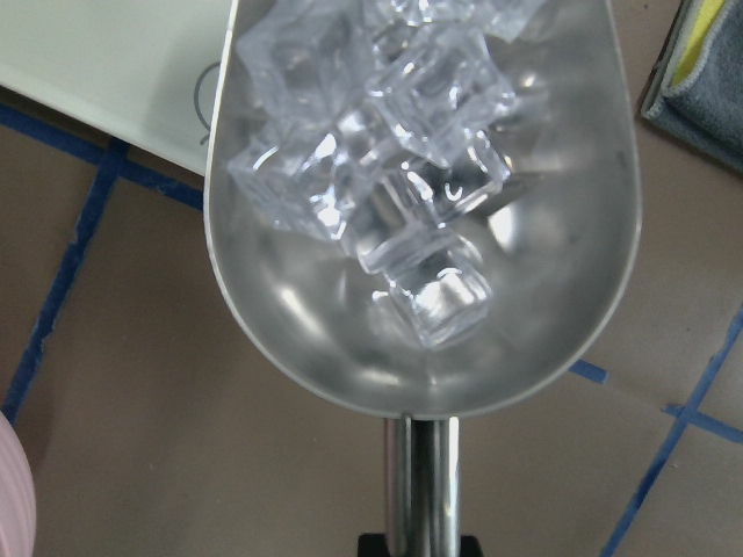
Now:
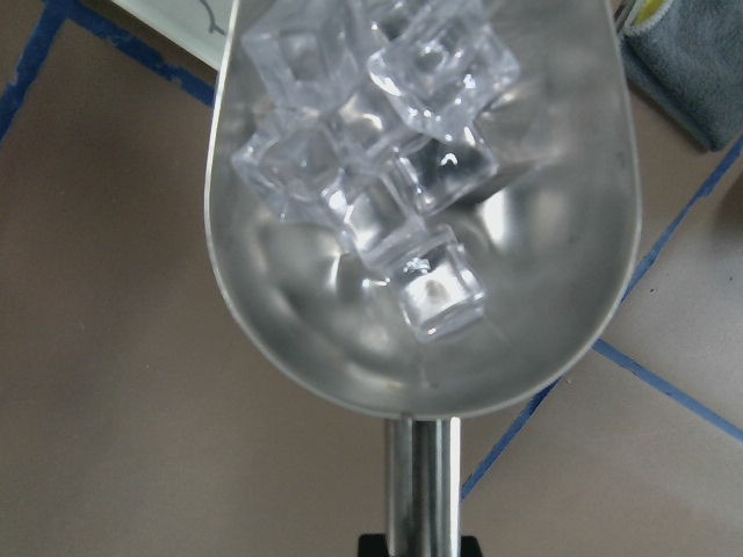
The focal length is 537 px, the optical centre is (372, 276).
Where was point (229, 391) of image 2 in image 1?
[304, 518]
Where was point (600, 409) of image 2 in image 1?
[718, 492]
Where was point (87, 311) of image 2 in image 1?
[156, 450]
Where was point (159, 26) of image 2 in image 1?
[201, 169]
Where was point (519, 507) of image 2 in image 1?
out of view
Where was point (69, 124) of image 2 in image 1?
[126, 271]
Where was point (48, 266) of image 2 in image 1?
[116, 409]
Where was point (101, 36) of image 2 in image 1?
[150, 187]
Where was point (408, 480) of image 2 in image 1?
on the gripper
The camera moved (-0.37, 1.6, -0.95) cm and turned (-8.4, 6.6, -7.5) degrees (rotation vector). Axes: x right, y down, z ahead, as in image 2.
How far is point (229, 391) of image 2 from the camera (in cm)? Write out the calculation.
Match in image 1: (304, 518)
Lens distortion: small
Corrected for the turn = (304, 518) rotated by (8.4, -6.6, 7.5) degrees = (220, 419)
Parallax in y = 419 - 391 = 28 px
Pixels from centre = 419 - 276 = 143 px
Depth = (focal length · move down - pixels from centre · move ahead) / parallax = (537 · 1.6 - 143 · (-0.95)) / 28 = (859.2 - (-135.85)) / 28 = 995.05 / 28 = 35.5 cm
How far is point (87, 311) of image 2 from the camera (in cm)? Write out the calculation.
Match in image 1: (156, 450)
Lens distortion: small
Corrected for the turn = (156, 450) rotated by (8.4, -6.6, 7.5) degrees = (72, 340)
Parallax in y = 340 - 311 = 29 px
Pixels from centre = 340 - 276 = 64 px
Depth = (focal length · move down - pixels from centre · move ahead) / parallax = (537 · 1.6 - 64 · (-0.95)) / 29 = (859.2 - (-60.8)) / 29 = 920 / 29 = 31.7 cm
